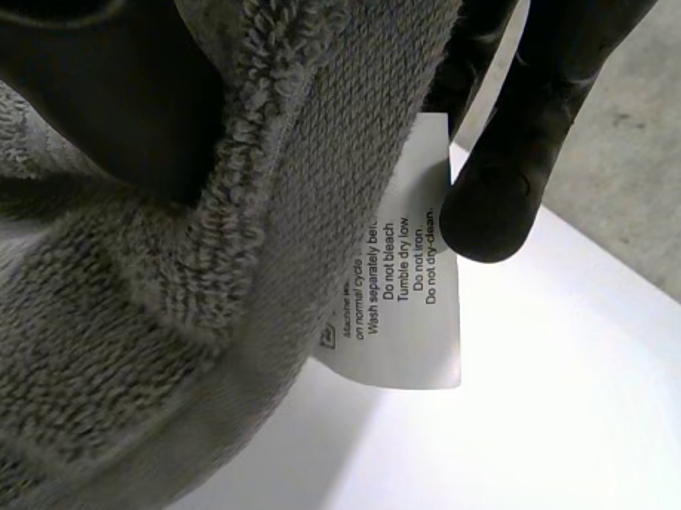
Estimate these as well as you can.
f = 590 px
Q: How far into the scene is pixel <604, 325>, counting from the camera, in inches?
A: 16.9 inches
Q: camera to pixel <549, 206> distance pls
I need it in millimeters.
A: 607 millimeters
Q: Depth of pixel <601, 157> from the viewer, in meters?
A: 0.576 meters
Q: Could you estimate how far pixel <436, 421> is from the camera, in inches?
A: 9.7 inches
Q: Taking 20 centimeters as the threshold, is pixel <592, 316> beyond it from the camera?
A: yes
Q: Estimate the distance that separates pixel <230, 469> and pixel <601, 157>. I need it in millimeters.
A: 514 millimeters
